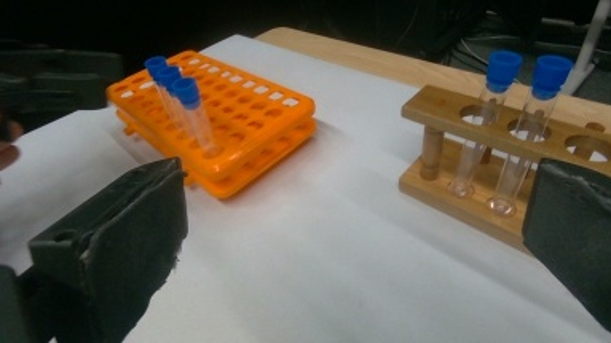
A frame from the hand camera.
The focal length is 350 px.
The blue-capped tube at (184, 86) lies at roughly 0.243 metres from the camera.
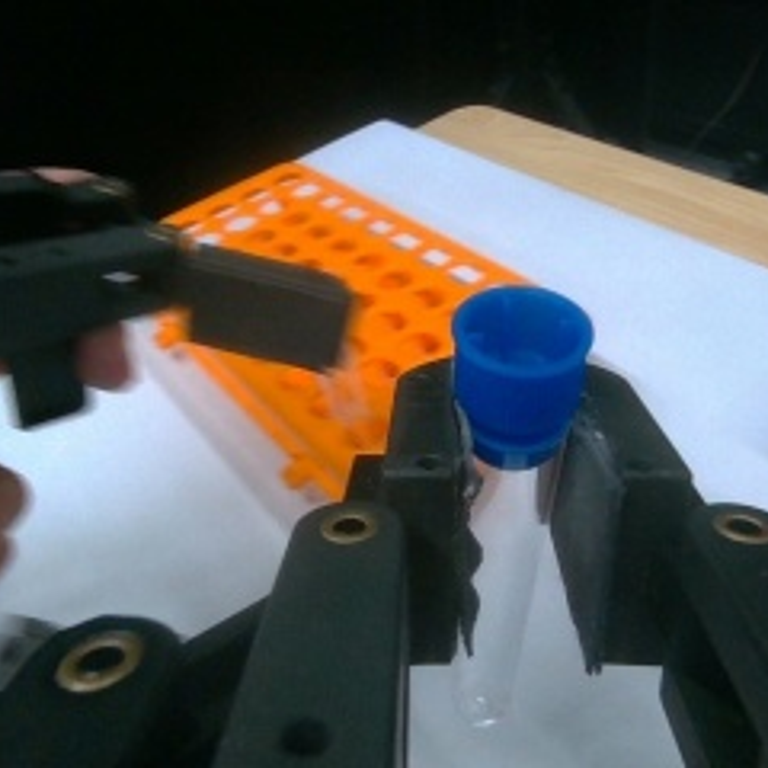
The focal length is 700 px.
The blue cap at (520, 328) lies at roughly 0.071 metres from the camera.
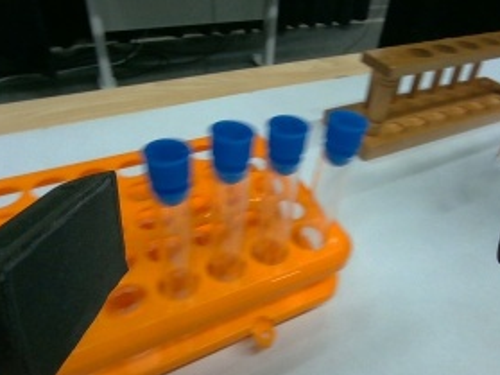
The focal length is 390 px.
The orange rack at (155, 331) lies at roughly 0.157 metres from the camera.
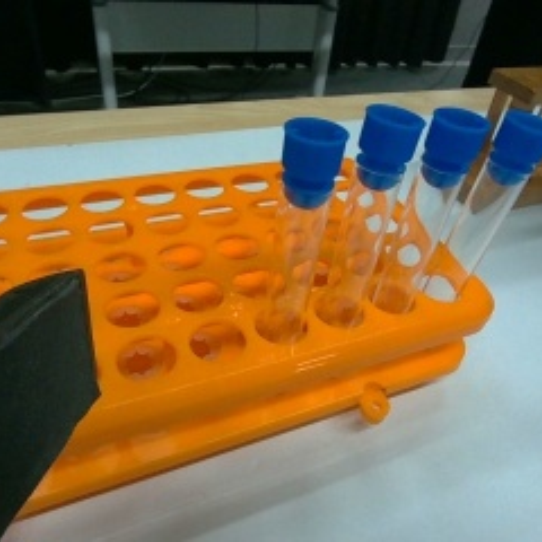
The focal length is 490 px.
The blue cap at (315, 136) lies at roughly 0.125 metres from the camera.
